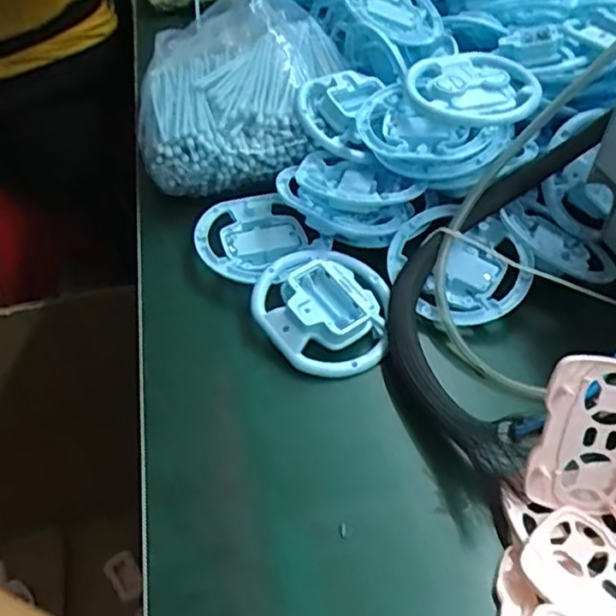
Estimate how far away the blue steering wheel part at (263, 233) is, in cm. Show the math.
Edges: (193, 232), (332, 243)
Real size ≈ 11.0 cm
Size in pixels = √((332 - 193)² + (243 - 232)²) = 139 px
Focal length ≈ 630 px
Distance from the camera = focal length × real size / size in pixels = 630 × 11.0 / 139 = 49.9 cm
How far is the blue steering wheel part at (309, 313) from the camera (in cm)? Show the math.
Edges: (251, 313), (387, 313)
Real size ≈ 9.7 cm
Size in pixels = 387 - 251 = 136 px
Distance from the camera = focal length × real size / size in pixels = 630 × 9.7 / 136 = 44.9 cm
